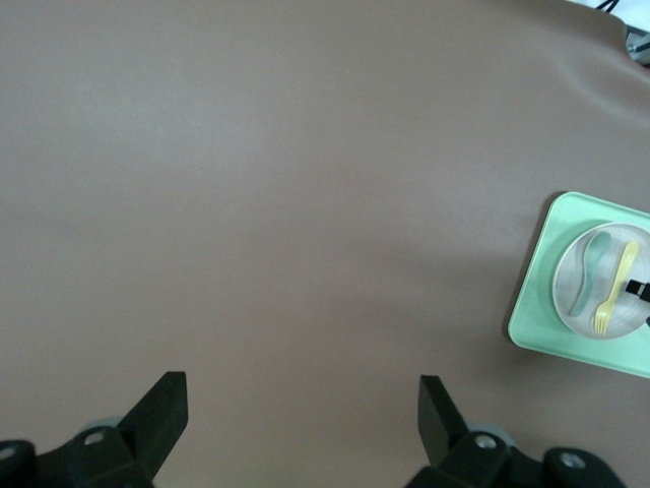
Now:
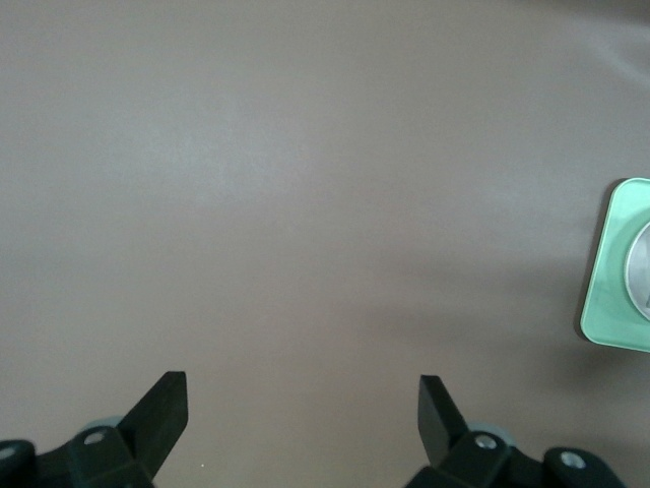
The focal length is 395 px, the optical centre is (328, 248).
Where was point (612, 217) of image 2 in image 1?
[549, 227]
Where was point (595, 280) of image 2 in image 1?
[526, 285]
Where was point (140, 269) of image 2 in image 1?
[63, 236]
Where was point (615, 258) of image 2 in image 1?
[547, 267]
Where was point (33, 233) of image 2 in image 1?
out of view
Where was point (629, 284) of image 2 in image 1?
[555, 292]
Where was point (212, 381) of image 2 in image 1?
[137, 360]
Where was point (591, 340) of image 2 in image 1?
[515, 342]
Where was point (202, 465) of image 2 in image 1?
hidden
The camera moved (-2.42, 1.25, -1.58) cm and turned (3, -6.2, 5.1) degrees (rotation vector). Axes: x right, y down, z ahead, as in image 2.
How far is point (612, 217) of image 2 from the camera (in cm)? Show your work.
In image 1: (549, 227)
Lens distortion: small
With the camera's turn undone = (549, 227) rotated by (-3, 6.2, -5.1) degrees = (606, 224)
Parallax in y = 224 - 217 = 7 px, too small to triangulate
Estimated depth ≈ 60.8 cm
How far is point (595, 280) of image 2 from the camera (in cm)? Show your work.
In image 1: (526, 285)
Lens distortion: small
With the camera's turn undone = (526, 285) rotated by (-3, 6.2, -5.1) degrees = (588, 288)
Parallax in y = 288 - 280 = 8 px, too small to triangulate
Estimated depth ≈ 61.8 cm
